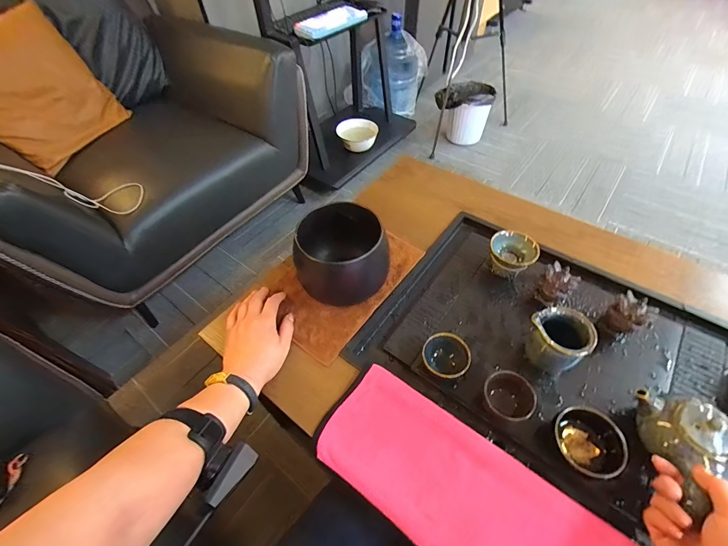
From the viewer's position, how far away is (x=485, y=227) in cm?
64.7

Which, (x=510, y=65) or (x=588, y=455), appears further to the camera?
(x=510, y=65)

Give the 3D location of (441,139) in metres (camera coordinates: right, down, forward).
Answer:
(0.415, -0.717, 1.780)

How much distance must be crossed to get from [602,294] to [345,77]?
1.968 metres

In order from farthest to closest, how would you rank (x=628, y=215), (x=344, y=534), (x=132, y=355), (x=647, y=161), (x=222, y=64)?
(x=647, y=161), (x=628, y=215), (x=222, y=64), (x=132, y=355), (x=344, y=534)

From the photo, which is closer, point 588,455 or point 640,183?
point 588,455

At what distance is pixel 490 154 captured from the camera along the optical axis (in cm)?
171.7

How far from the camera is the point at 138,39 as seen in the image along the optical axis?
143.6 cm

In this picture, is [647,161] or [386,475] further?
[647,161]

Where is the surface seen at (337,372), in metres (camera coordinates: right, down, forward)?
(-0.038, 0.143, 0.478)

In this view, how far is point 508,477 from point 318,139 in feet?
4.526

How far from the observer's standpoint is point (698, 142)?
5.577ft

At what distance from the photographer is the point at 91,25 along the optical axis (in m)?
1.156

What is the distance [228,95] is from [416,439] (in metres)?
1.308

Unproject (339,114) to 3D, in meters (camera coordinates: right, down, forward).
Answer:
(-0.143, -0.932, 1.961)

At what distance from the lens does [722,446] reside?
0.359m

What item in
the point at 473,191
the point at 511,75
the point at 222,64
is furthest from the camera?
the point at 511,75

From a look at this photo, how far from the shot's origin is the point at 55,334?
43.02 inches

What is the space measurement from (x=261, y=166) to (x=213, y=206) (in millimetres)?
230

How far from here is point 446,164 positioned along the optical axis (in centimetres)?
167.1

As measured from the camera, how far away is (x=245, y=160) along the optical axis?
1151 mm

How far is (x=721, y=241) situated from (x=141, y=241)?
2099 mm

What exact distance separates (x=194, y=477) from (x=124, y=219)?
0.846 m
